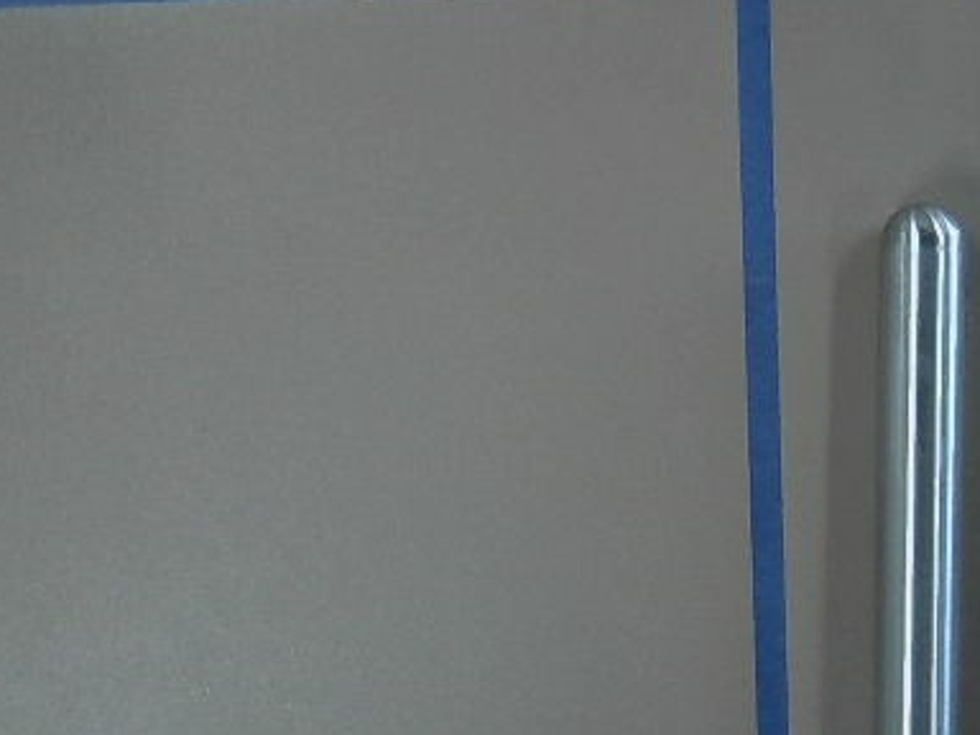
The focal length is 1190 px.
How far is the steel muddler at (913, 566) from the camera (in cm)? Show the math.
Physical size ≈ 2.5 cm
Edges: (881, 566), (965, 566)
Apparent size = 965 - 881 = 84 px
Distance from the camera = focal length * physical size / apparent size = 1190 * 2.5 / 84 = 35.4 cm
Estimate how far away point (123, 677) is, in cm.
37.2
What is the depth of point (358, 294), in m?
0.359
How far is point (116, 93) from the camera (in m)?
0.354
